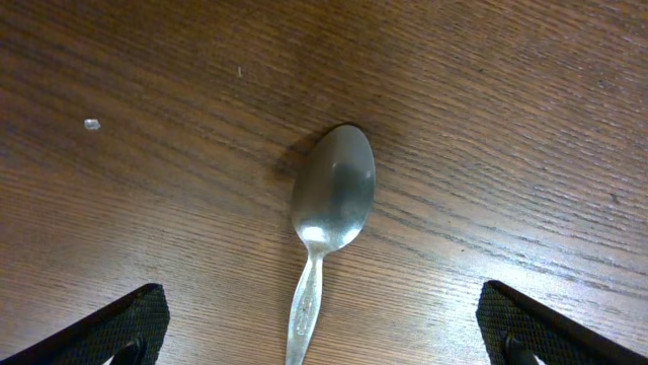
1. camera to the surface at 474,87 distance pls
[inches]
4.4
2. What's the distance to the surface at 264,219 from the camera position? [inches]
5.2
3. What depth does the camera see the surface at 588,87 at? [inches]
4.3
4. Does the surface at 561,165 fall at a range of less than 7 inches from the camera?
yes
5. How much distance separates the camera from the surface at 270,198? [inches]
5.0
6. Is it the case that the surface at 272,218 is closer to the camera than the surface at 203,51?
no
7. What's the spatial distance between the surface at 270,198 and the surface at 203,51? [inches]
2.2
